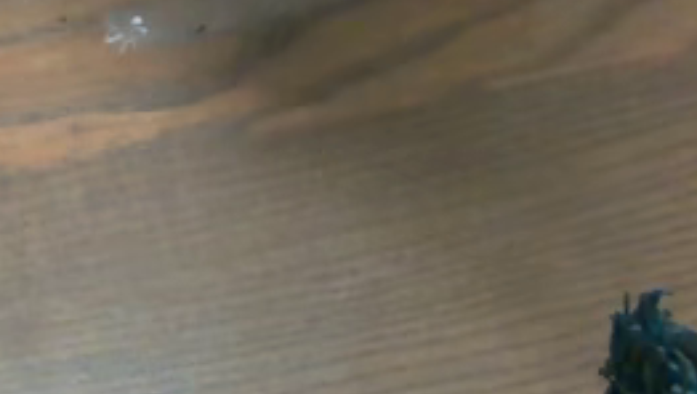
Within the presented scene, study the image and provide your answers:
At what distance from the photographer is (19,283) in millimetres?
269

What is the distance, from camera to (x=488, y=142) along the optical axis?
0.958ft

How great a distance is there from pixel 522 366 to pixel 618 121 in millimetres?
83

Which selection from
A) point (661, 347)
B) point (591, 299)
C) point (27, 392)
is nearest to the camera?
point (661, 347)

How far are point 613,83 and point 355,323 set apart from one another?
0.113 m

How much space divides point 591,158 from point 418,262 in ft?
0.209

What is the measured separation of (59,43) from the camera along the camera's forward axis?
0.924ft

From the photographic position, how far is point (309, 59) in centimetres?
29.0

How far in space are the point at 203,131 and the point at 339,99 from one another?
0.150ft

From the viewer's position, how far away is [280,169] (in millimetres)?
284

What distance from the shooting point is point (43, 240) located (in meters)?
0.272

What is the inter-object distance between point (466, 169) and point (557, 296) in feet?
0.152

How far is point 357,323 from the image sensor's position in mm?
279

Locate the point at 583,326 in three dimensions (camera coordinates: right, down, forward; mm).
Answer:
(68, 38, 286)

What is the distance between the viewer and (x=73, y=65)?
0.281 metres

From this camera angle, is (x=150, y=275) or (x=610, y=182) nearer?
(x=150, y=275)

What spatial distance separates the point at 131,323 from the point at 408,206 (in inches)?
3.74

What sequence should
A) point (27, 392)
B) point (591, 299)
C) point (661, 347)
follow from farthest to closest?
point (591, 299) → point (27, 392) → point (661, 347)

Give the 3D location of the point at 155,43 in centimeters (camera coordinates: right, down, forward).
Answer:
(-6.5, -5.2, 28.5)

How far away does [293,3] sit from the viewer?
0.960ft

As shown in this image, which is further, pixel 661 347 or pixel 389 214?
pixel 389 214

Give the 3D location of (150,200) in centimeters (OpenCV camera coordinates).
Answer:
(-6.4, 0.2, 27.7)
